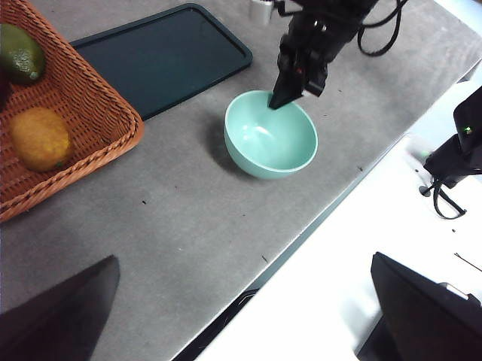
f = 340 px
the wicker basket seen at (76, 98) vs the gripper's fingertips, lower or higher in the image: higher
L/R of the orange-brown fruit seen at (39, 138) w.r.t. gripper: left
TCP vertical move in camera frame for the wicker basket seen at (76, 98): up
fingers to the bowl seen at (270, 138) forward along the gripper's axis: 14.3 inches
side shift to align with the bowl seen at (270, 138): right 1.3 inches
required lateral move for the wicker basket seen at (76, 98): left
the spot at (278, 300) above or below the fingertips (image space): below
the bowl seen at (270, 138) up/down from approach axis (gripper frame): down 1.6 inches
